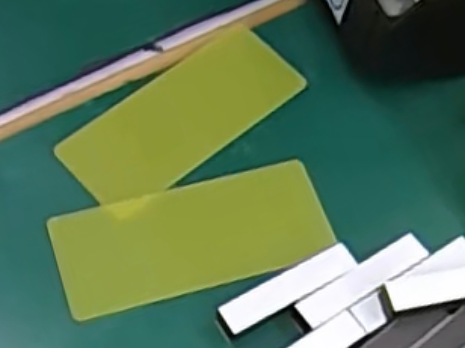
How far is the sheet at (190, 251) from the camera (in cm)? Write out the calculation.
Edge pixels: (59, 271), (322, 206)
Physical span ≈ 9.7 cm
Span in the image = √((322 − 59)² + (271 − 206)²) = 271 px
Focal length ≈ 930 px
Distance = focal length × physical span / span in the image = 930 × 9.7 / 271 = 33.3 cm
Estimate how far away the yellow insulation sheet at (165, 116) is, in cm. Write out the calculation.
Edge pixels: (84, 187), (279, 54)
Physical span ≈ 9.2 cm
Span in the image = √((279 − 84)² + (187 − 54)²) = 236 px
Distance = focal length × physical span / span in the image = 930 × 9.2 / 236 = 36.3 cm
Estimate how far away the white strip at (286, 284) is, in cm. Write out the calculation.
Edge pixels: (221, 325), (351, 253)
Physical span ≈ 5.0 cm
Span in the image = √((351 − 221)² + (325 − 253)²) = 149 px
Distance = focal length × physical span / span in the image = 930 × 5.0 / 149 = 31.2 cm
